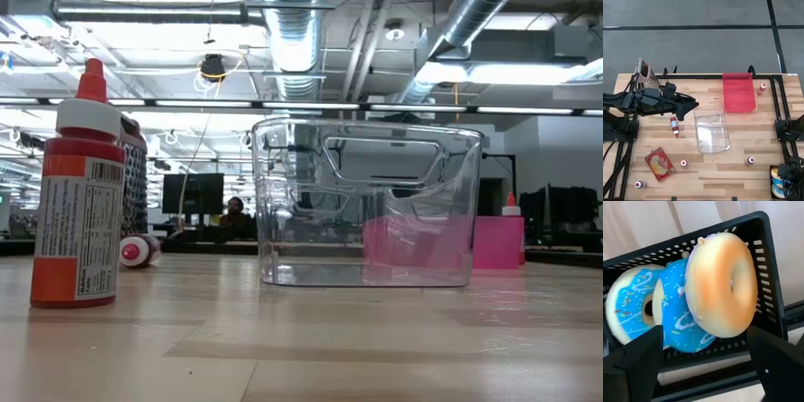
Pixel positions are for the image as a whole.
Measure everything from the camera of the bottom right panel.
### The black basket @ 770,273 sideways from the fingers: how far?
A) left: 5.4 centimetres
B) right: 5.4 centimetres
B) right: 5.4 centimetres

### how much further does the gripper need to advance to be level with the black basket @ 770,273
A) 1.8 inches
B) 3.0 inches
A) 1.8 inches

